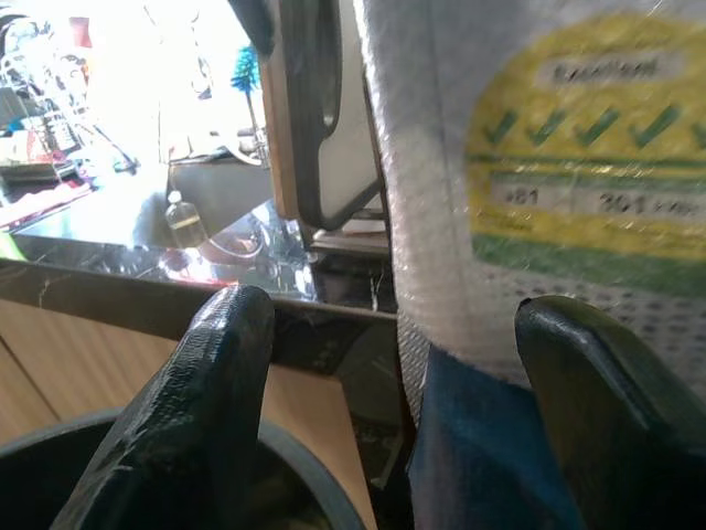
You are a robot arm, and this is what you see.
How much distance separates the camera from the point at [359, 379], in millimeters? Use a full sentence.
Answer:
Measured from the camera, the point at [359, 379] is 478mm away.
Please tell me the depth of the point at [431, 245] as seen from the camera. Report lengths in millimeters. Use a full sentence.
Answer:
Along the camera's viewing axis, the point at [431, 245] is 208mm out.
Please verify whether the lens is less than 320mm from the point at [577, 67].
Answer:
Yes
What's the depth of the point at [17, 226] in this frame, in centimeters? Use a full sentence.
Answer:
From the lens, the point at [17, 226] is about 93.3cm away.
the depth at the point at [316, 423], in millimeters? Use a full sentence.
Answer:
From the viewpoint of this photo, the point at [316, 423] is 570mm away.
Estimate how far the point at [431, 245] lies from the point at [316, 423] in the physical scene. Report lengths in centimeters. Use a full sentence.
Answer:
The segment joining the point at [316, 423] and the point at [431, 245] has a length of 42.8cm.
